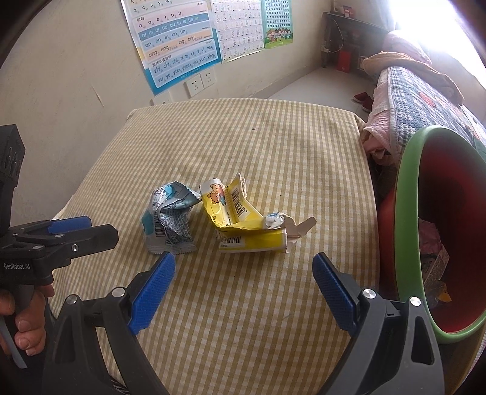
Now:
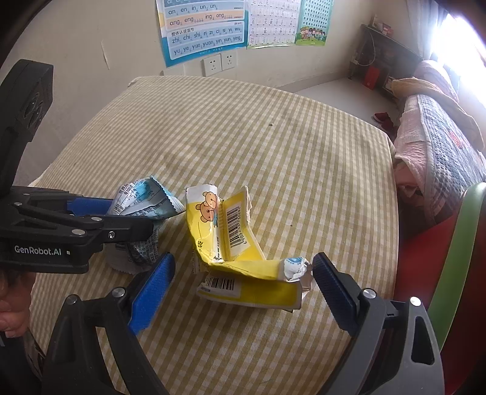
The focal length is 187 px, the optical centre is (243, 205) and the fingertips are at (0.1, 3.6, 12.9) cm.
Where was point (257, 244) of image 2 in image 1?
[256, 211]
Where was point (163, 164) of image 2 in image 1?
[179, 174]
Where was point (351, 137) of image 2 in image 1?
[320, 123]
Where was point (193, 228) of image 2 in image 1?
[208, 209]
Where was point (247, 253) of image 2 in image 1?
[249, 217]
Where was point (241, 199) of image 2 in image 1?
[237, 183]
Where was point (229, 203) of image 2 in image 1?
[231, 187]
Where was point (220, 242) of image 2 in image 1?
[230, 215]
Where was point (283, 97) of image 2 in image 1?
[260, 104]
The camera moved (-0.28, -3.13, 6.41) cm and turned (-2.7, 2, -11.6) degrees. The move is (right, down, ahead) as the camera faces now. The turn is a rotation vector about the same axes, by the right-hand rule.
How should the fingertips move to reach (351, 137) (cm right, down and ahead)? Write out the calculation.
In image 1: (320, 123)
Lens distortion: too large to triangulate
Depth ≈ 22.9 cm
Right of the camera ≈ 16.0 cm
Down from the camera ≈ -9.9 cm
Offset = (right, down, depth) - fingertips = (16.0, -9.9, 22.9) - (0.1, 3.6, 12.9) = (15.9, -13.5, 10.0) cm
Would closing now pinch that exact spot? no
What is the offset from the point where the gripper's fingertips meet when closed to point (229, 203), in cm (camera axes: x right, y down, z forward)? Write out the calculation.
In image 1: (231, 187)
Lens distortion: small
Without the rotation = (231, 187) rotated by (2.7, -2, 11.6) degrees = (229, 175)
Disparity in y = 175 - 203 = -28 px
Pixels from centre = 175 - 205 = -30 px
Depth = (focal length · move down - pixels from centre · move ahead) / disparity = (187 · (-3.13) - (-30) · 6.41) / (-28) = (-585.31 - (-192.3)) / (-28) = -393.01 / (-28) = 14.0 cm
Right of the camera = (x - centre x) · depth / focal length = (229 - 243) · 14.0 / 187 = -1.0 cm
Down from the camera = (y - centre y) · depth / focal length = (203 - 205) · 14.0 / 187 = -0.1 cm
Offset = (right, down, depth) - fingertips = (-1.0, -0.1, 14.0) - (0.1, 3.6, 12.9) = (-1.1, -3.7, 1.1) cm
Would closing now pinch that exact spot? no
